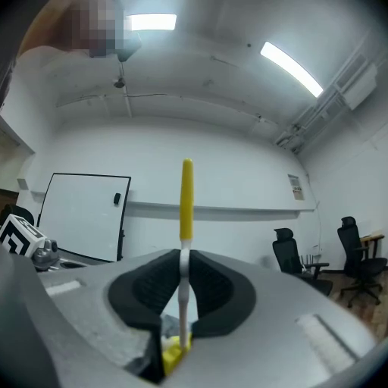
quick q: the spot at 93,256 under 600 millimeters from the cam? no
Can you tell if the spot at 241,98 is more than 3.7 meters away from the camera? no
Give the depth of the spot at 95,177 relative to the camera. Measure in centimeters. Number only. 107.3
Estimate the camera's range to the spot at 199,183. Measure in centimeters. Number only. 154.0
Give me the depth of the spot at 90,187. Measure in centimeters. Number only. 102.3
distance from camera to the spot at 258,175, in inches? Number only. 73.4
